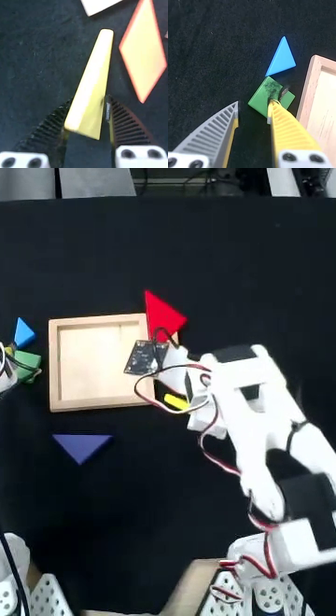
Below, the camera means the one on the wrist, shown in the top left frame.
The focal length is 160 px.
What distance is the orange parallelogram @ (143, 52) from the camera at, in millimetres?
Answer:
Along the camera's viewing axis, the orange parallelogram @ (143, 52) is 109 mm out.
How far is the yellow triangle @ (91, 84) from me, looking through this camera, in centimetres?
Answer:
Seen from the camera, the yellow triangle @ (91, 84) lies at a depth of 10.2 cm.
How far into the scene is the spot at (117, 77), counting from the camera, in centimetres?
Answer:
The spot at (117, 77) has a depth from the camera of 12.2 cm.
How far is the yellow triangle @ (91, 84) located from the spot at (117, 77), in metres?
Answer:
The real-world distance between the yellow triangle @ (91, 84) and the spot at (117, 77) is approximately 0.029 m.
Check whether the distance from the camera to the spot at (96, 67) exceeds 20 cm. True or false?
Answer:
False
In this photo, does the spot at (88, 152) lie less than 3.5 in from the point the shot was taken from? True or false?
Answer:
False
